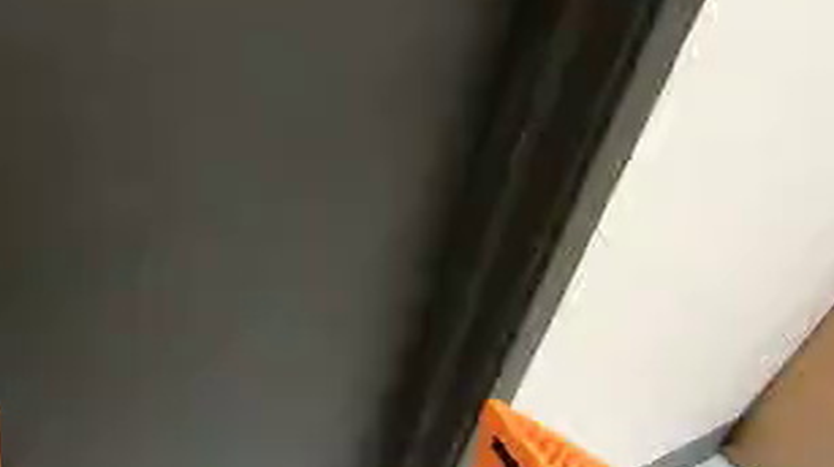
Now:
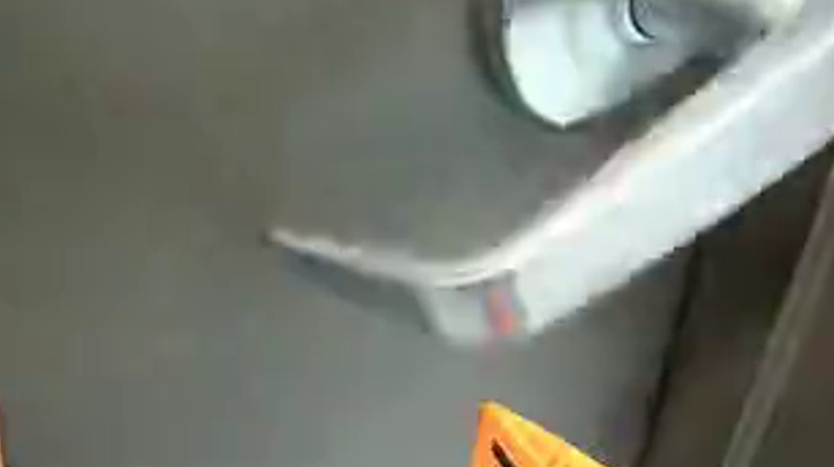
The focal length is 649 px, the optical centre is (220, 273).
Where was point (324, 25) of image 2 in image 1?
out of view
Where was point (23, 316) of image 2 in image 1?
out of view
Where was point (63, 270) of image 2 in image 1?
out of view
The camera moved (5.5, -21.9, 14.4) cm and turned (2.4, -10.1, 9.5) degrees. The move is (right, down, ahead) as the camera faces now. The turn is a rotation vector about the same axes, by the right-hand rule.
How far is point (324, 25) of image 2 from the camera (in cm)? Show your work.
In image 1: out of view, so can't triangulate
Depth by eye ≈ 15.1 cm
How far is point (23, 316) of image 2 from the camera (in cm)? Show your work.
In image 1: out of view, so can't triangulate
Depth by eye ≈ 15.8 cm
